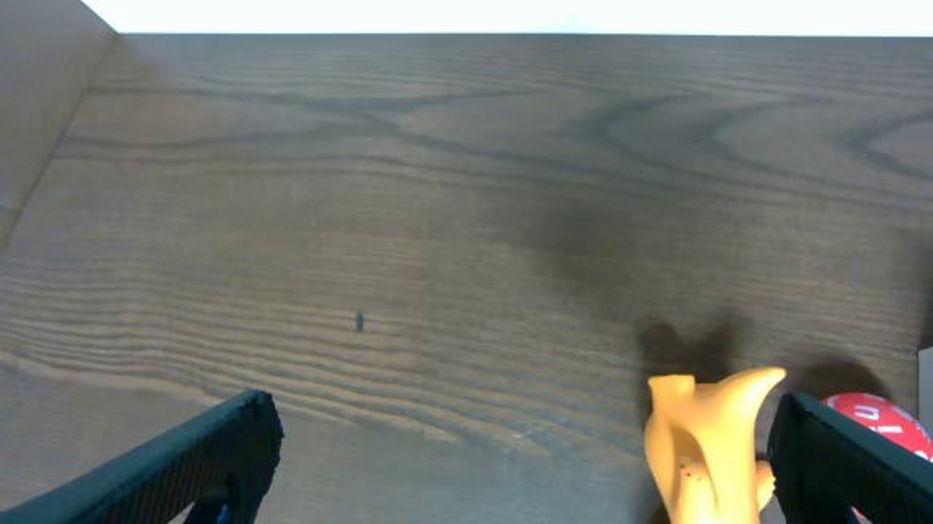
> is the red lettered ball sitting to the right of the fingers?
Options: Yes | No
Yes
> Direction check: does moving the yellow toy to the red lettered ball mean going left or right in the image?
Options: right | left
right
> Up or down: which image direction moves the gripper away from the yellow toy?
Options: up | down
up
